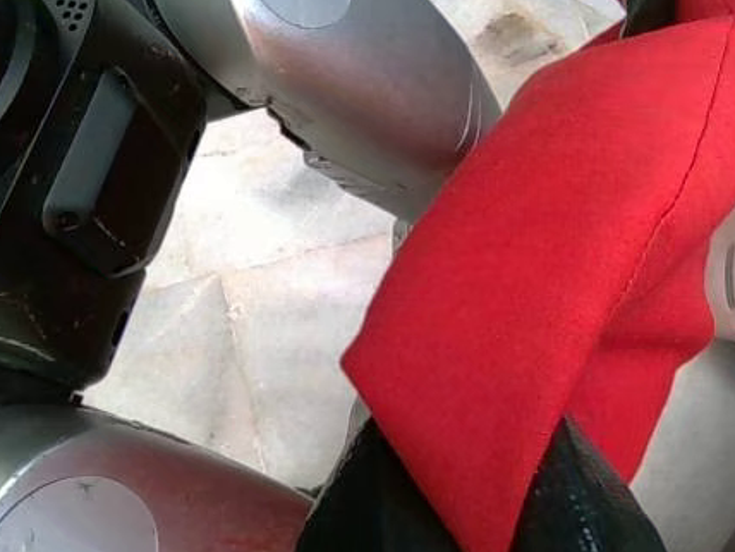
The red pillow at 572,270 sits 74 mm from the camera.
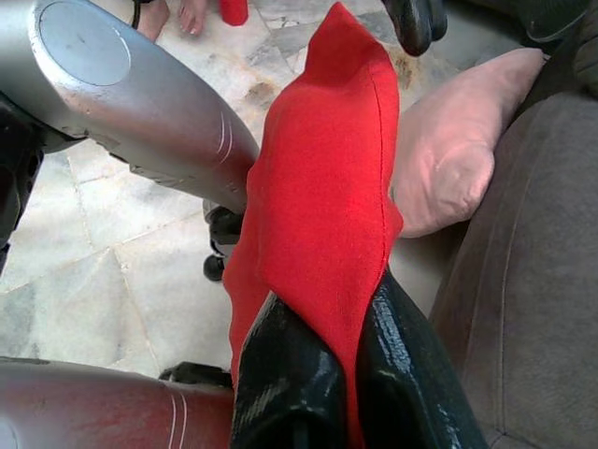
The spot at pixel 65,45 sits 221 mm from the camera.
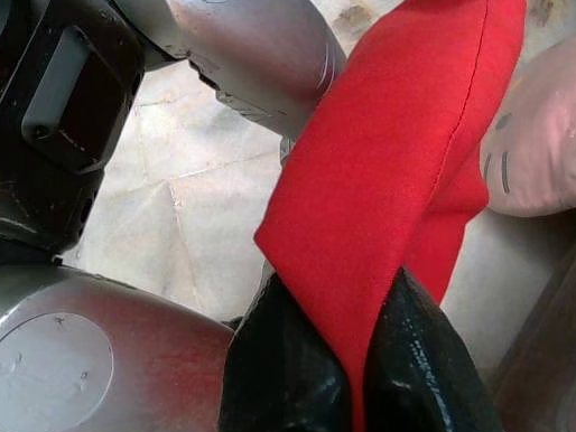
The red pillow at 408,161 sits 76 mm from the camera.
